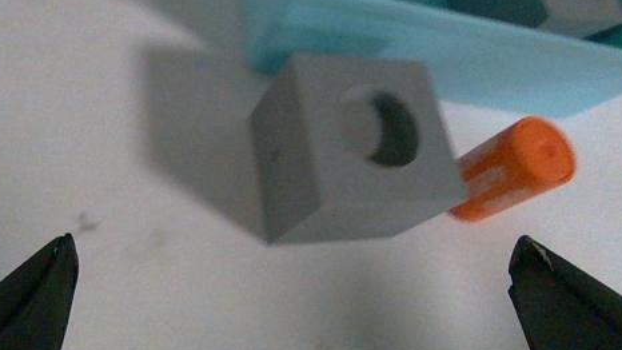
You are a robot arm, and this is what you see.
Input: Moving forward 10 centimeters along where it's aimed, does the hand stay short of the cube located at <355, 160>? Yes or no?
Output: yes
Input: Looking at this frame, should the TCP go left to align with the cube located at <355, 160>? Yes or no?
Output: no
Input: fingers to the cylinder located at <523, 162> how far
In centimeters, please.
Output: 26.2
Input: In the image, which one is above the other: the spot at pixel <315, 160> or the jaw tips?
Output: the spot at pixel <315, 160>
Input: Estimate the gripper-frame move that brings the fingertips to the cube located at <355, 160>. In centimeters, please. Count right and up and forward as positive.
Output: [5.4, -8.2, 15.3]
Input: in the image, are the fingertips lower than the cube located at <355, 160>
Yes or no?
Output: yes
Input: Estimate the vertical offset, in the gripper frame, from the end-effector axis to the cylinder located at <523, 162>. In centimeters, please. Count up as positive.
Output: -10.2
